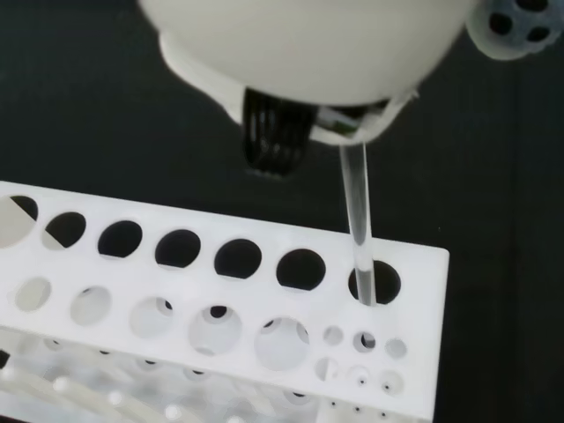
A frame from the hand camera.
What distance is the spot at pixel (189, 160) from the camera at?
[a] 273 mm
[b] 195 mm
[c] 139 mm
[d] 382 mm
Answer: [d]
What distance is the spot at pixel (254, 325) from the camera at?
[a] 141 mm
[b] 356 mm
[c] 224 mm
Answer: [c]
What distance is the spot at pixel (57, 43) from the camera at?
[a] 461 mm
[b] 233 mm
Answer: [a]
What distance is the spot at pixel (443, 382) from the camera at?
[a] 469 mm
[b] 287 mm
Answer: [b]
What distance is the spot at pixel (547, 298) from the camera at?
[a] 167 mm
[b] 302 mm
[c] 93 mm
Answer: [b]
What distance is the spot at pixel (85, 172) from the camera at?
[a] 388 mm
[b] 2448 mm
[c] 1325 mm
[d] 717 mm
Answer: [a]
